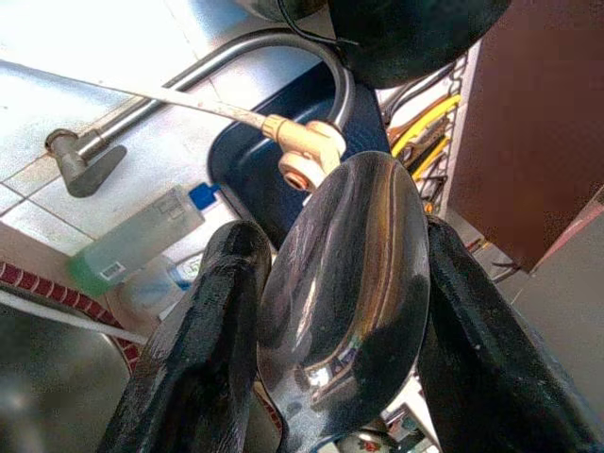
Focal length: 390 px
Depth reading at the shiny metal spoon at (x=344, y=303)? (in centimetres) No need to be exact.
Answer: approximately 7 cm
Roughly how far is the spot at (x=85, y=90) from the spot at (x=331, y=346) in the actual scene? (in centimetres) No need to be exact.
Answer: approximately 40 cm
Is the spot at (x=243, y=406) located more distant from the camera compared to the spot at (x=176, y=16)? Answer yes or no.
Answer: no
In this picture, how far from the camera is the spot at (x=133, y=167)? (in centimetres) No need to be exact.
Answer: approximately 47 cm
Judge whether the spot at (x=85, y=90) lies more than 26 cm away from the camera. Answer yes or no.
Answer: yes
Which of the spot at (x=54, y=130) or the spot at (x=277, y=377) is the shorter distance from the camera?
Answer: the spot at (x=277, y=377)
